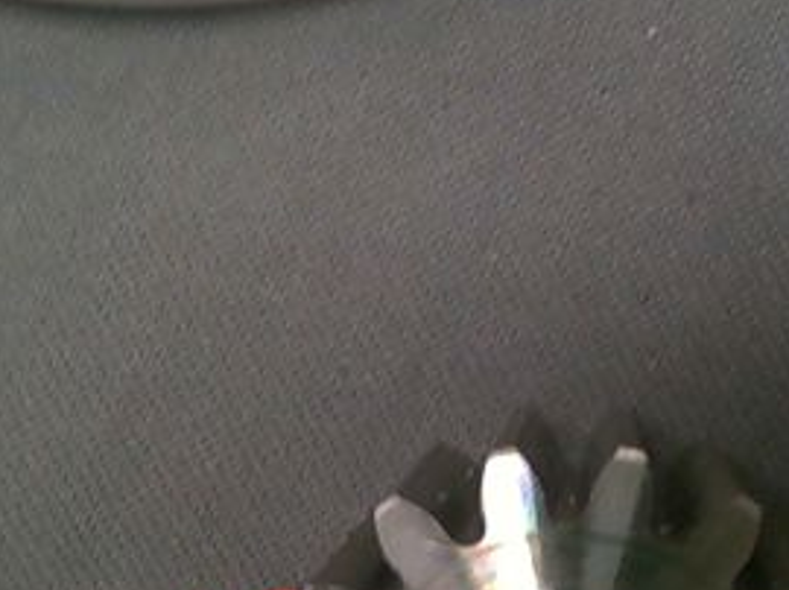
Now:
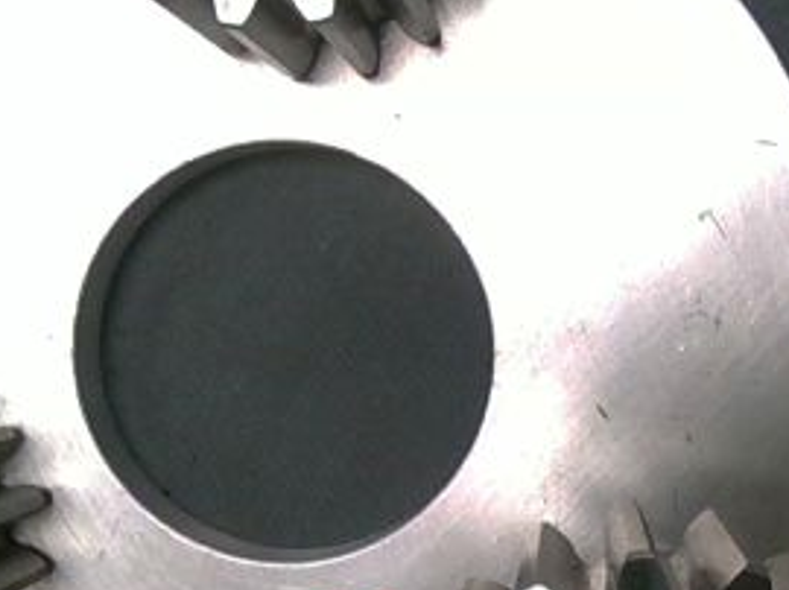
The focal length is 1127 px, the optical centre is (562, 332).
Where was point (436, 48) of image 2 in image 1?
out of view
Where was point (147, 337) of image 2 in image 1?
out of view
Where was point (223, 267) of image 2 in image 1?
out of view
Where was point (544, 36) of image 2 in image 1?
out of view
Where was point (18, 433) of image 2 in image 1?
out of view
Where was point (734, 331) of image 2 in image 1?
out of view
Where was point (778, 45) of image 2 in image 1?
out of view
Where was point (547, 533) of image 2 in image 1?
on the gripper
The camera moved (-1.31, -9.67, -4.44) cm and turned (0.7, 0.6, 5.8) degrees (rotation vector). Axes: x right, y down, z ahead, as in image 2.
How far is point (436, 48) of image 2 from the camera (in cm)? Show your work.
Match in image 1: out of view, so can't triangulate
Estimated depth ≈ 13.4 cm
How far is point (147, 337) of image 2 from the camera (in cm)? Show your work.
Match in image 1: out of view, so can't triangulate
Estimated depth ≈ 14.2 cm
